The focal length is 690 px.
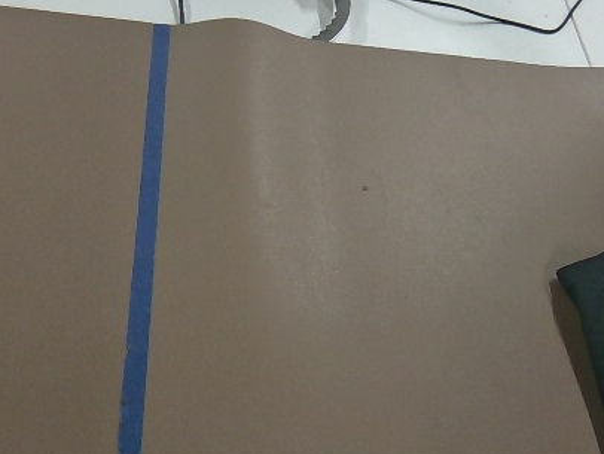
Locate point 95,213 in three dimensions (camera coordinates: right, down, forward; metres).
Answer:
(-0.105, -0.007, 0.367)

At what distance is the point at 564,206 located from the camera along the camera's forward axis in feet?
1.394

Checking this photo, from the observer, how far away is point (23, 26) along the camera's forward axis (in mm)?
420

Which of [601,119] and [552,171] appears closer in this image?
[552,171]

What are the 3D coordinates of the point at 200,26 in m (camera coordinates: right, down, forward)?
(-0.065, -0.129, 0.444)

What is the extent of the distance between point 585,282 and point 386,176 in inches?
5.16

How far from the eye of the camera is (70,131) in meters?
0.388

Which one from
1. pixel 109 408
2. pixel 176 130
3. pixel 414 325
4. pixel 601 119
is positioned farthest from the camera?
pixel 601 119

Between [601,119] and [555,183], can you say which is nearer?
[555,183]

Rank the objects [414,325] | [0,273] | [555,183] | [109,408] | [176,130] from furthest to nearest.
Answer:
[555,183] > [176,130] > [414,325] > [0,273] > [109,408]

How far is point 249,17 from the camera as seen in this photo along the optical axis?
609 mm

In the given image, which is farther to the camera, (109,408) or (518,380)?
(518,380)

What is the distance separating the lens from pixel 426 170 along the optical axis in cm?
41.9

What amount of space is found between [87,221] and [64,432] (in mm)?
104

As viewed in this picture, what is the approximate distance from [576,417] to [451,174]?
0.155 m

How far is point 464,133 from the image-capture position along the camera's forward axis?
17.35 inches

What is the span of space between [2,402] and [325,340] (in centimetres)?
14.5

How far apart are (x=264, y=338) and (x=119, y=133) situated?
143 mm

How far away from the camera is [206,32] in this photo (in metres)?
0.443

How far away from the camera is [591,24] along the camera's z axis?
696mm

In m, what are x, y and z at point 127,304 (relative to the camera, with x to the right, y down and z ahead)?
(-0.083, 0.037, 0.345)

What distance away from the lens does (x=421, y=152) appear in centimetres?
42.6

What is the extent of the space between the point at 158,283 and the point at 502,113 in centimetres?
25.2
